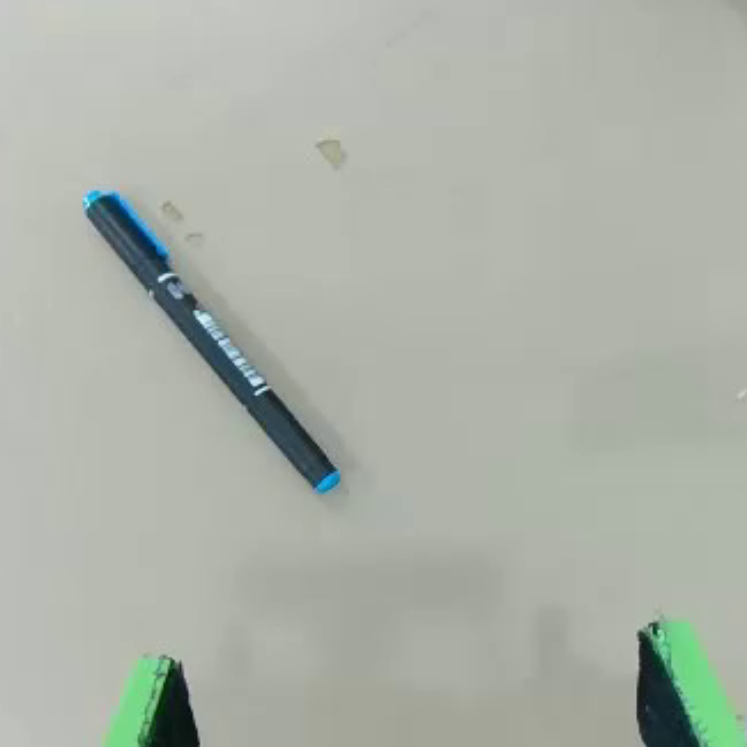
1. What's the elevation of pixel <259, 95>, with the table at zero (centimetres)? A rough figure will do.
0
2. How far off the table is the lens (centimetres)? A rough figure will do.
25
